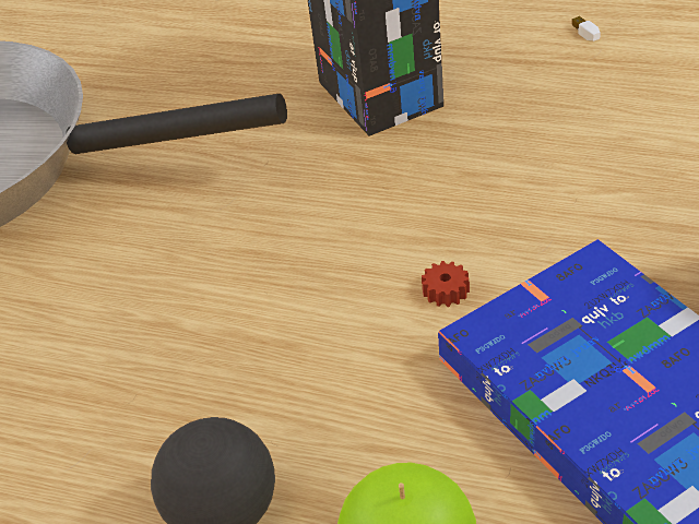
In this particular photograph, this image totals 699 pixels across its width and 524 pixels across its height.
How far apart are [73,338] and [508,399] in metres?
0.29

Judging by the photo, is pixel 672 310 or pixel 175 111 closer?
pixel 672 310

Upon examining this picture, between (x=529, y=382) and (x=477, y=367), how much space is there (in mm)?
31

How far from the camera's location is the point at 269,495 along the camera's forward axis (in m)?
0.56

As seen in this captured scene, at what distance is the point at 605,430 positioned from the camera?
1.898 ft

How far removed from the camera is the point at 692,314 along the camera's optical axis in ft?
2.07

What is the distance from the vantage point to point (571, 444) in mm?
574

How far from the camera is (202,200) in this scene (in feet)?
2.62

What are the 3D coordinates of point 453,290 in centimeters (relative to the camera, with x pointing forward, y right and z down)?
(68.7, 6.7, 1.9)

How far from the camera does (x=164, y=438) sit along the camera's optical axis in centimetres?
64.0

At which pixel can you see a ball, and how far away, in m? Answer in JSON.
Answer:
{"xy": [213, 474], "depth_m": 0.542}

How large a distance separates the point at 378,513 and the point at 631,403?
6.60 inches

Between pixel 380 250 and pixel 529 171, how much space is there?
0.13 m

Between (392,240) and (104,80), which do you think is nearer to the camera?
(392,240)

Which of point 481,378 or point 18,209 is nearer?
point 481,378

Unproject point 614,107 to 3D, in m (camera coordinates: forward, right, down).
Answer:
(0.828, 0.206, -0.120)

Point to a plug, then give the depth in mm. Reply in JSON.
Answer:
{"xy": [585, 28], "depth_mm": 893}

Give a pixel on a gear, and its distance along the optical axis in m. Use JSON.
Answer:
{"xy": [446, 284], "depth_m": 0.692}

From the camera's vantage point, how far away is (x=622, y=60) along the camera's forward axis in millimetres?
872

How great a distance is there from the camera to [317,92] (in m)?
0.88
